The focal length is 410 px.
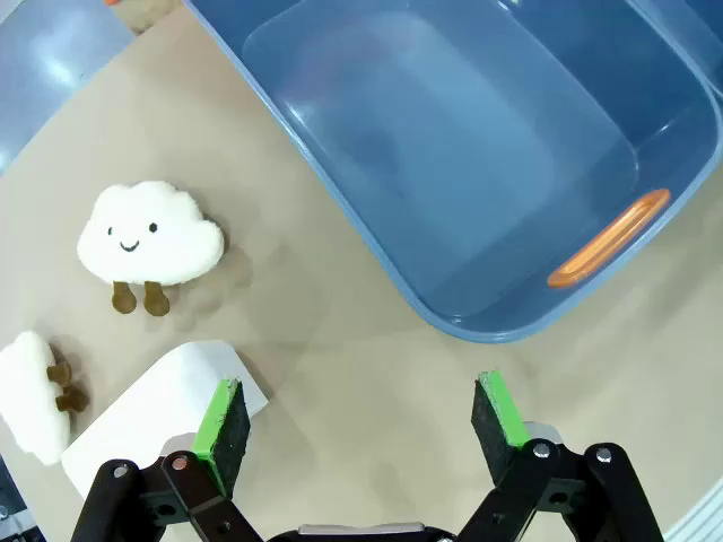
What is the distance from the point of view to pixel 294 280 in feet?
0.828

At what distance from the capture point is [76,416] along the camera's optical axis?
26.1 cm

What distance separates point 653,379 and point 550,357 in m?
0.082

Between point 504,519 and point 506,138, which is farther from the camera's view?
point 506,138

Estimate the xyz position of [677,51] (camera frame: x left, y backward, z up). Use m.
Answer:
(-0.168, -0.146, 0.120)

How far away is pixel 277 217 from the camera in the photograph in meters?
0.258

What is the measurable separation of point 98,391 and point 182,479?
23.7cm

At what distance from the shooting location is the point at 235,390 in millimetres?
132

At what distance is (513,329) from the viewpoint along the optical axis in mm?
142

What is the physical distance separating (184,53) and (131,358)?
9.74 inches

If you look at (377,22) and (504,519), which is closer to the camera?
(504,519)

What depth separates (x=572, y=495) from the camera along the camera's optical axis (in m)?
0.088

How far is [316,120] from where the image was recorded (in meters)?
0.254

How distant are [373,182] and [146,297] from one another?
0.160 m

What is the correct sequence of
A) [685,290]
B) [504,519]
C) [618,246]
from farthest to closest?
[685,290]
[618,246]
[504,519]

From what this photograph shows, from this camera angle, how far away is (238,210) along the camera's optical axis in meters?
0.262

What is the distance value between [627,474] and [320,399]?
189 mm

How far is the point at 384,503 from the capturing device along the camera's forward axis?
230 millimetres

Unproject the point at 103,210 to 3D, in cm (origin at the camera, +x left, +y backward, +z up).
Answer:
(16.8, -22.9, 4.3)

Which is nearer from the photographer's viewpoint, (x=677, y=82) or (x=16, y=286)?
(x=677, y=82)

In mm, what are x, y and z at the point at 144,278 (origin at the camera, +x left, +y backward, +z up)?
(136, -232, -1)

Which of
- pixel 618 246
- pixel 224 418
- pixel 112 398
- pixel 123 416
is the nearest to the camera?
pixel 224 418

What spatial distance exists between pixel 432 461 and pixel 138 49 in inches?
16.08
